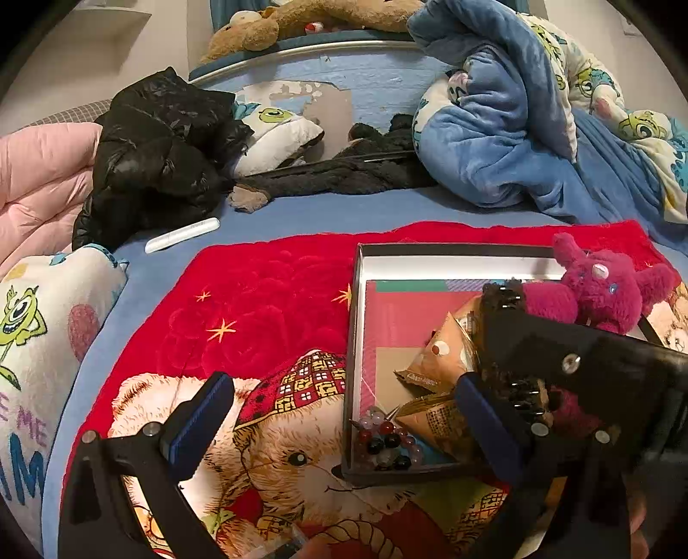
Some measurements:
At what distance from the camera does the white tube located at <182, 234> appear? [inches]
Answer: 17
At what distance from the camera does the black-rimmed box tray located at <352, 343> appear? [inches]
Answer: 7
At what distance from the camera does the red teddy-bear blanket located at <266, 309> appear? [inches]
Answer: 10
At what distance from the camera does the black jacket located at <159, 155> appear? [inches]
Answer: 14
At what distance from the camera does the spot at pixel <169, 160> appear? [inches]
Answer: 15
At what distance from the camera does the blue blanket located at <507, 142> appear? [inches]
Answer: 15
